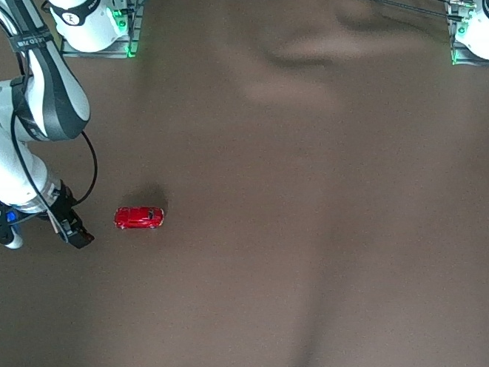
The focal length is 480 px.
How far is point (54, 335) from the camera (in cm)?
102.6
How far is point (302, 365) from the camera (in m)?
1.006
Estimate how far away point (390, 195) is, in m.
1.126
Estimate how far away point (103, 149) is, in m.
1.163
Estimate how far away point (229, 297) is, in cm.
105.0
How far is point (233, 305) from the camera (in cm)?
104.7
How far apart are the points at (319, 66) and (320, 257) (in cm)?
49.6
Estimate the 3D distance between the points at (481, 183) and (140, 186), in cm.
80.1
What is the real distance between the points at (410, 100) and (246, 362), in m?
0.741
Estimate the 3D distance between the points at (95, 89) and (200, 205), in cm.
42.3
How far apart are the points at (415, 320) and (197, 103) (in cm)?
73.1
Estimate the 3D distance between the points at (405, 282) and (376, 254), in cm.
8.5
